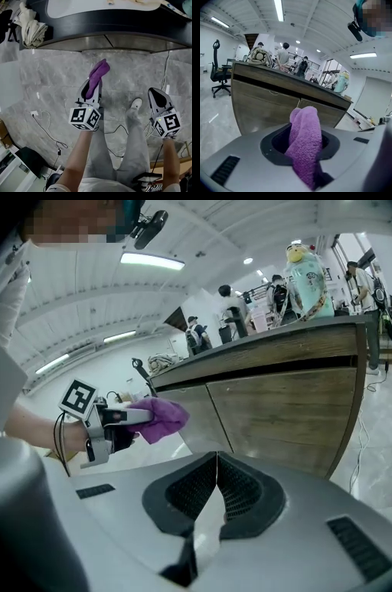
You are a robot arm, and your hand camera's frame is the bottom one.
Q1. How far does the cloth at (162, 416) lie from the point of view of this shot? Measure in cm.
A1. 27.1 cm

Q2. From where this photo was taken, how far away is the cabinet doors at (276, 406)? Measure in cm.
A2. 23.2 cm

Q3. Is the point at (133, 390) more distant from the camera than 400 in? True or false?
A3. False

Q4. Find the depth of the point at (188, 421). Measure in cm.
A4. 56.8 cm

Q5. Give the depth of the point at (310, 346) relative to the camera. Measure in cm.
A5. 13.0 cm

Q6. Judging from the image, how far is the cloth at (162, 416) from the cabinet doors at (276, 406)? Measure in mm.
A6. 271 mm

